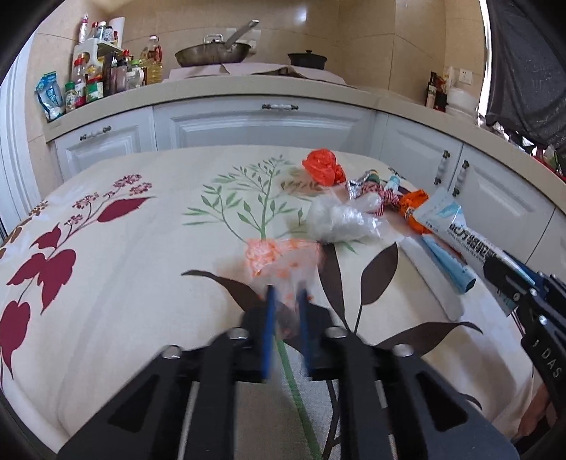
Which is closer to the camera if you compare point (x=129, y=134) and point (x=328, y=233)?
point (x=328, y=233)
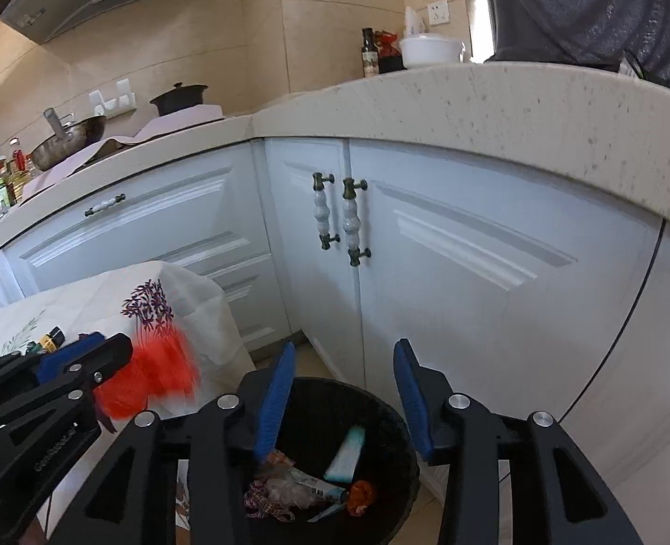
Which is closer to the camera if you compare point (x=105, y=319) and point (x=139, y=249)?
point (x=105, y=319)
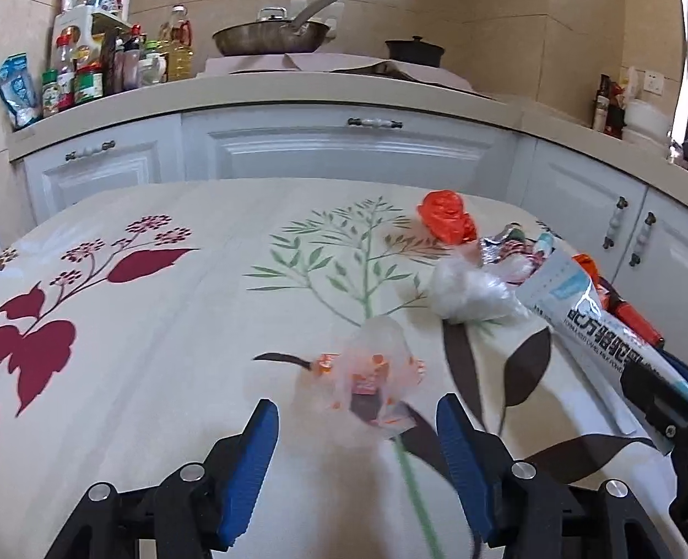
Which is closer to the camera if you compare point (x=577, y=245) and point (x=101, y=395)?
point (x=101, y=395)
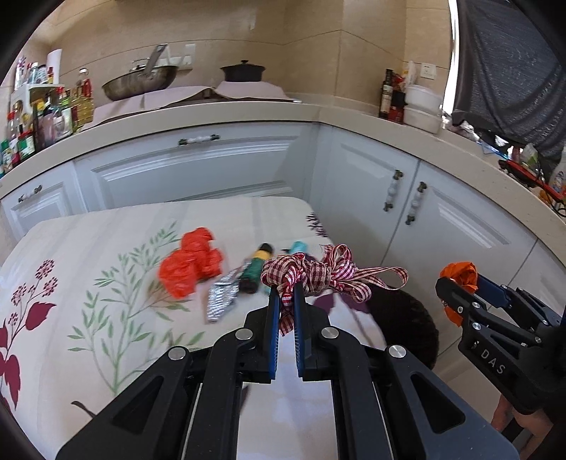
Which is closer to the camera if you compare point (x=219, y=285) and point (x=418, y=280)?
point (x=219, y=285)
